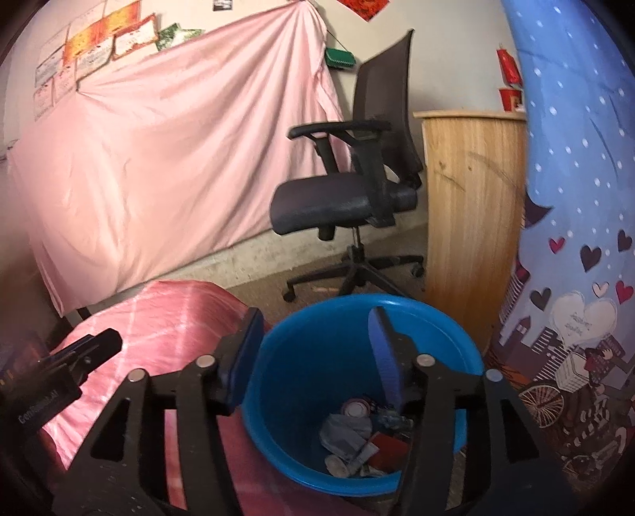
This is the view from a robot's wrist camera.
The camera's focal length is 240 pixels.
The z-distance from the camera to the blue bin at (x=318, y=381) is 14.2 inches.
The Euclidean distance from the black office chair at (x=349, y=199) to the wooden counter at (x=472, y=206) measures 12.4 inches.
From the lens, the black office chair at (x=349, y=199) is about 24.3 inches away.
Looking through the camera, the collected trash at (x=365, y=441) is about 12.7 inches away.
